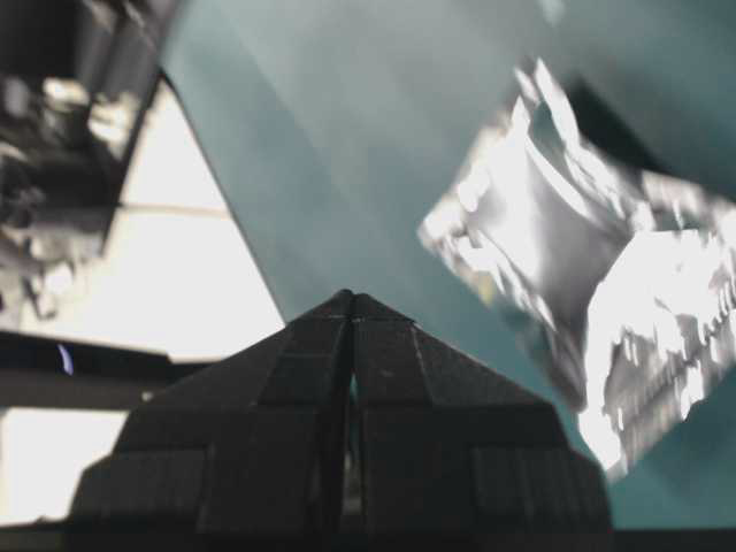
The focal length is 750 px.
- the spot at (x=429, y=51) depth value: 451 millimeters
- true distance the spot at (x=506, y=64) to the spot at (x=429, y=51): 66 millimeters
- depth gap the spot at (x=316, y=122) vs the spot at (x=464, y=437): 462 millimeters
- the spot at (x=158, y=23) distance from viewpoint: 790 millimeters
